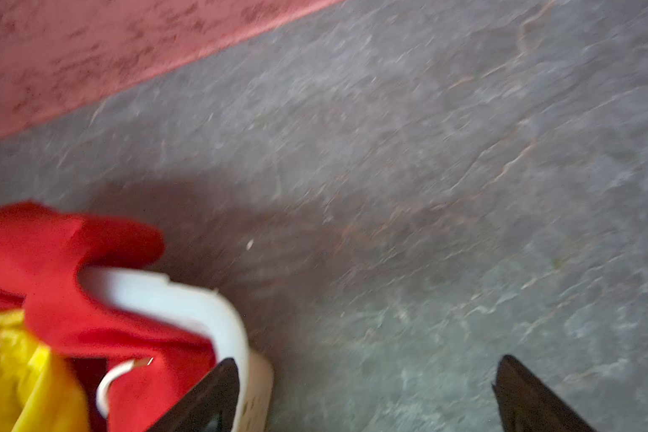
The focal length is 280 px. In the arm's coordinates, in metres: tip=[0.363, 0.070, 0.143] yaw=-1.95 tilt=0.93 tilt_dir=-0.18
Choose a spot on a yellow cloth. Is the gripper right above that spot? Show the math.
Yellow cloth: pixel (28, 430)
Spot straight below the gripper: (406, 363)
Error right in the picture ≈ -0.192 m
Error up in the picture ≈ -0.027 m
Picture right, in the arm's axes = (cos(yaw), sin(yaw)) = (cos(-1.95), sin(-1.95)) = (-0.370, -0.929)
Picture up, in the arm's axes = (-sin(yaw), cos(yaw)) = (0.929, -0.370)
Move = error right * picture right + error up * picture up = -0.192 * (-0.370, -0.929) + (-0.027) * (0.929, -0.370) = (0.046, 0.188) m
New position = tip + move = (0.363, 0.070) + (0.046, 0.188) = (0.409, 0.258) m
Length of the move = sqrt(0.046^2 + 0.188^2) = 0.194 m
Lined up (within 0.02 m)? 0.194 >= 0.02, so no
